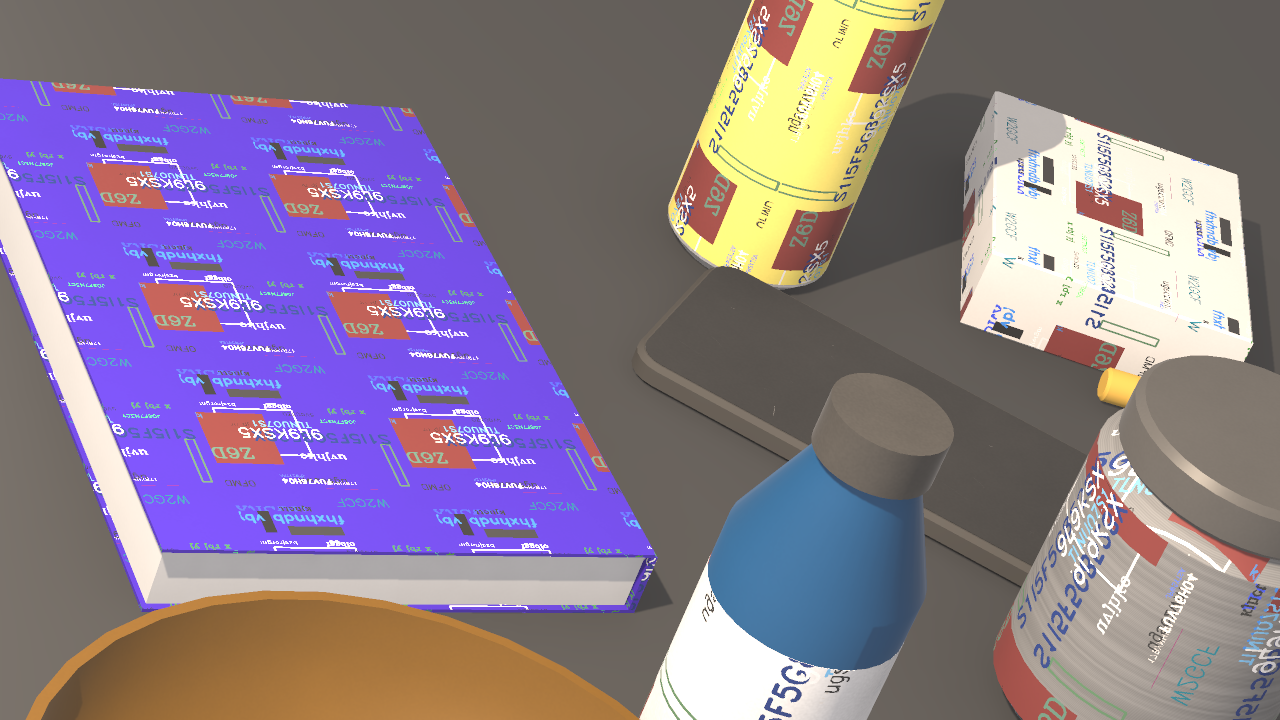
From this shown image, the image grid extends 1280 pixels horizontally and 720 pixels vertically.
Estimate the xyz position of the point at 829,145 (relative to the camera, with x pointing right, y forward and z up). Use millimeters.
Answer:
(57, 1130, 64)

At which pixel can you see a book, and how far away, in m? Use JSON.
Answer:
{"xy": [298, 358], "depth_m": 1.016}

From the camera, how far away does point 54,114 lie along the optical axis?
1072 millimetres

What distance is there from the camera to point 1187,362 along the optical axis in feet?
3.312

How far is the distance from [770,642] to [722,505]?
0.629 ft

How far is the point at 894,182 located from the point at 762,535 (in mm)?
391

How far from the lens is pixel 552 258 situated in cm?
113.8

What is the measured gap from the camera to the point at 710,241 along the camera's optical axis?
1.154 meters

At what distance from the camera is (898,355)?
1143mm

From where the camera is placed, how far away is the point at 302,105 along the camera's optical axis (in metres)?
1.121

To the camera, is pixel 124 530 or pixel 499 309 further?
pixel 499 309

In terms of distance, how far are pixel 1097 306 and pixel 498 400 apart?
0.235 m

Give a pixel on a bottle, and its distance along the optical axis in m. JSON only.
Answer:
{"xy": [814, 570], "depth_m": 0.865}

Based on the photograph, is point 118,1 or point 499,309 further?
point 118,1

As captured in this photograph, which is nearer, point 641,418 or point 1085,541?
point 1085,541

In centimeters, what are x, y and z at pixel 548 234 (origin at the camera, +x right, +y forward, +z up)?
(-2.8, 114.8, 3.8)

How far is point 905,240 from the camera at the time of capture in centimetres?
121.7

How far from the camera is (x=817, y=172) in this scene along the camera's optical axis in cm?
113.6

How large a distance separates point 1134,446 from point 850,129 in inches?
7.24
